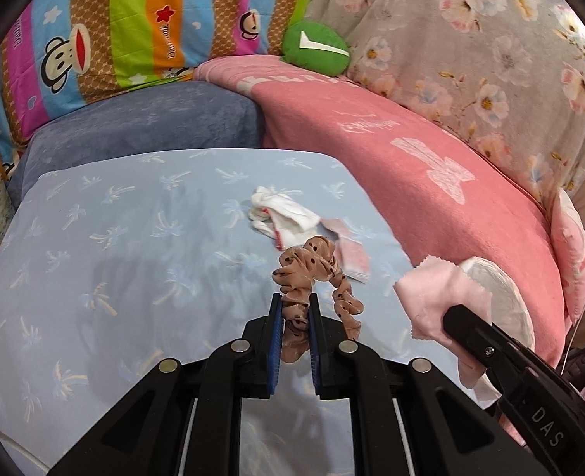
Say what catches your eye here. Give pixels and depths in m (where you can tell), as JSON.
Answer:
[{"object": "green plush", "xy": [315, 46], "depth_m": 0.877}, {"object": "bin", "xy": [501, 292]}, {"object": "brown dotted scrunchie", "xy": [311, 275], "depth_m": 0.124}, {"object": "pink blanket", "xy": [408, 153], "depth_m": 0.467}, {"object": "pink-and-white packet", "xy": [352, 254], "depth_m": 0.262}, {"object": "pink cloth", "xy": [443, 292], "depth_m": 0.121}]

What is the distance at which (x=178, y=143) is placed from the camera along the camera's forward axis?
52.8cm

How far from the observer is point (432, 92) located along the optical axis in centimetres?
76.1

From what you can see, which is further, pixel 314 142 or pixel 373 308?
pixel 314 142

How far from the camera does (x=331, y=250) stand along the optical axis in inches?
5.42

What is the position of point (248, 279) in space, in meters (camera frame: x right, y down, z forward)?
(-0.046, 0.043, 0.243)

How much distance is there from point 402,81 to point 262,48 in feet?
2.201

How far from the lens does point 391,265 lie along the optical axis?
0.300 m

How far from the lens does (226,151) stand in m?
0.400

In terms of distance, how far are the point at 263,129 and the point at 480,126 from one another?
34.76 inches

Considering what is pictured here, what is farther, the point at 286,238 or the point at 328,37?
the point at 328,37

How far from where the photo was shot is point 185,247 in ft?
0.822

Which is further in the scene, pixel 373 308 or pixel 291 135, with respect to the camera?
pixel 291 135

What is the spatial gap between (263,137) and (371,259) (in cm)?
58.2

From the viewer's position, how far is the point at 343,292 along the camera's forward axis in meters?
0.149

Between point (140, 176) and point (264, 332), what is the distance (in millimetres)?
346

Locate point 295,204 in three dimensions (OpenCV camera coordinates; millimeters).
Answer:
(4, -39, 279)

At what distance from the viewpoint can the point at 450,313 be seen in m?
0.111
